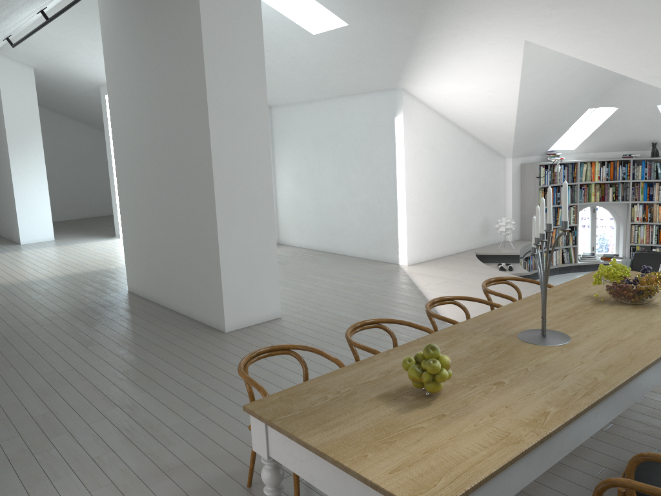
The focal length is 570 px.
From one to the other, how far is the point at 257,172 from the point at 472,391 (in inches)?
158

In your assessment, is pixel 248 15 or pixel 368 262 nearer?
pixel 248 15

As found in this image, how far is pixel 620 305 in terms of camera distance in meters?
3.53

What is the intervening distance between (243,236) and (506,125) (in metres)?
4.71

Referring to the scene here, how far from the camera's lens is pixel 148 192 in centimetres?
694

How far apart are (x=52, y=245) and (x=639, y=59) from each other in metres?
11.5

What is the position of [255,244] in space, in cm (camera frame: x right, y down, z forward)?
(-80, 14, 605)

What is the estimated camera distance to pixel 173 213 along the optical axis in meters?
6.48

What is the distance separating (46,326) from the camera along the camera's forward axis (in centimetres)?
644

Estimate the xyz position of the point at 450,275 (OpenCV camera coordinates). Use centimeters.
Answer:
(165, 62, 790)

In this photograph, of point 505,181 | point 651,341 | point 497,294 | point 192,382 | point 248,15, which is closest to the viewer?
point 651,341

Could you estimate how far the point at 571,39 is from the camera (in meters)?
5.84

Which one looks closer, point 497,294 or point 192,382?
point 497,294

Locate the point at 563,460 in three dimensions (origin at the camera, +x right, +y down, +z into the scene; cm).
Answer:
(135, 133, 330)

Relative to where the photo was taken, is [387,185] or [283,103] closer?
[387,185]

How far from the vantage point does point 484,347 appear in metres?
2.94

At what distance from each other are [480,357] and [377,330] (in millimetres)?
2951

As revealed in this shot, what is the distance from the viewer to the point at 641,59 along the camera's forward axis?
19.3ft

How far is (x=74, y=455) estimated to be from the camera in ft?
11.9

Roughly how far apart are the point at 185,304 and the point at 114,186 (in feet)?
23.4

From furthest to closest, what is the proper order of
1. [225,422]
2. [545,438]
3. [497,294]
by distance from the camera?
[497,294]
[225,422]
[545,438]

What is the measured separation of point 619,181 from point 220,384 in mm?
8582

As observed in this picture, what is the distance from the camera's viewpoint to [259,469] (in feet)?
11.1
